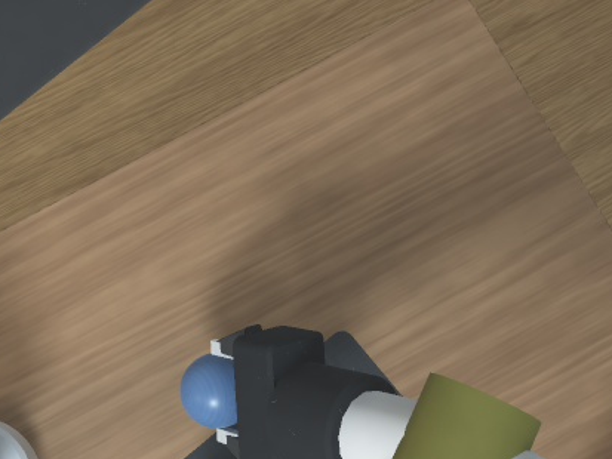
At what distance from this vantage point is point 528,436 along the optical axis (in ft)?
1.69

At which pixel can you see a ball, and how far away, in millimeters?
(209, 391), 669 millimeters

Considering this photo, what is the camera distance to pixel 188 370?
685mm

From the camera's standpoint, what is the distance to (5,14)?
10.32 inches

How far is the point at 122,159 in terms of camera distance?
1589mm

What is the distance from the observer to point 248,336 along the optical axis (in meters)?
0.63
